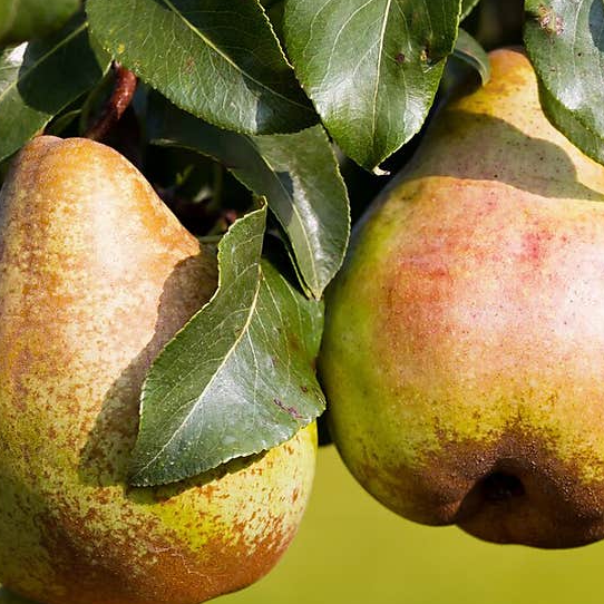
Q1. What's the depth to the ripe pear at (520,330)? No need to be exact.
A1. 0.45 m

